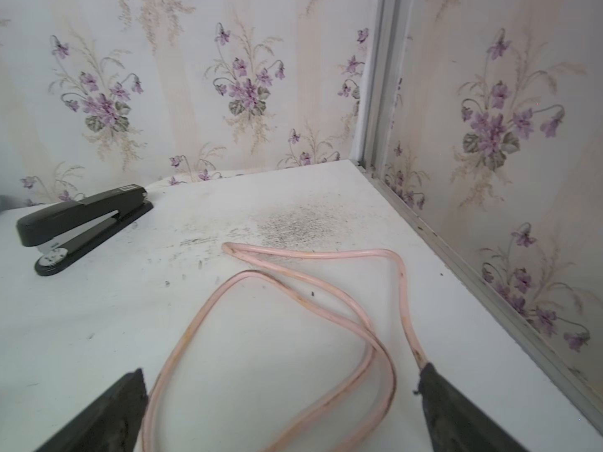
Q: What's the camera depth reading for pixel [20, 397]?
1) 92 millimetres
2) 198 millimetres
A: 2
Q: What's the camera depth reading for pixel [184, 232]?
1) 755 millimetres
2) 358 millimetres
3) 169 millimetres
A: 2
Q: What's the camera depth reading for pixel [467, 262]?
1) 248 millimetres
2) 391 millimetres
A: 2
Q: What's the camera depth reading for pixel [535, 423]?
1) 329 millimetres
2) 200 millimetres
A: 2
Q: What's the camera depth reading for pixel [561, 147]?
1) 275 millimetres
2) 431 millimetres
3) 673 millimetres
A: 1
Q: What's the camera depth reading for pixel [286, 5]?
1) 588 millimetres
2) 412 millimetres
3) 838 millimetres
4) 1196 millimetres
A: 2
